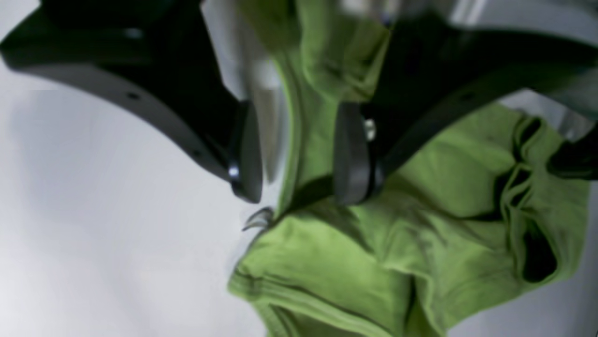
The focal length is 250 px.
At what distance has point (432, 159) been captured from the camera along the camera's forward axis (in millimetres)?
185

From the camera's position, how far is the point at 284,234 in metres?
0.124

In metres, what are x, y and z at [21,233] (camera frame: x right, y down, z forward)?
(-0.099, 0.023, 0.087)

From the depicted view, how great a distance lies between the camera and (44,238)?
0.089m

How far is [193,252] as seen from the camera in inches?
4.42

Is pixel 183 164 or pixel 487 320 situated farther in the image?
pixel 487 320

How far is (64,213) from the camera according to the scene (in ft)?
0.300

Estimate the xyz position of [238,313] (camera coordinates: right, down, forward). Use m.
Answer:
(-0.029, 0.070, 0.122)

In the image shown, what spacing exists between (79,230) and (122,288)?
0.089ft

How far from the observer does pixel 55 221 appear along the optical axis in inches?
3.55

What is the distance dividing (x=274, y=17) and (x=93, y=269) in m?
0.142

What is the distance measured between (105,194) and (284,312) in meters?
0.099

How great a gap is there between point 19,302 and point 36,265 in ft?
0.046

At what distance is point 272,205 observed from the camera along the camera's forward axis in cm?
13.1

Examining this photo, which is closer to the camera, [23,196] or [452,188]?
[23,196]

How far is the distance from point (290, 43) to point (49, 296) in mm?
152

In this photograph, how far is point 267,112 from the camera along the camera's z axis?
5.22 inches

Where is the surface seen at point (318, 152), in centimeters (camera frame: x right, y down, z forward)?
(1.2, -1.0, 14.7)

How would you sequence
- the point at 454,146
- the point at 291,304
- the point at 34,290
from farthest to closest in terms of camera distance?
1. the point at 454,146
2. the point at 291,304
3. the point at 34,290

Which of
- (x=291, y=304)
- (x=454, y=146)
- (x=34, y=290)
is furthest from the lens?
(x=454, y=146)

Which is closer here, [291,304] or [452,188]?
[291,304]

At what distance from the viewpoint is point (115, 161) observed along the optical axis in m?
0.098

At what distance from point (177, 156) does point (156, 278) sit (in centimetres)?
5.2
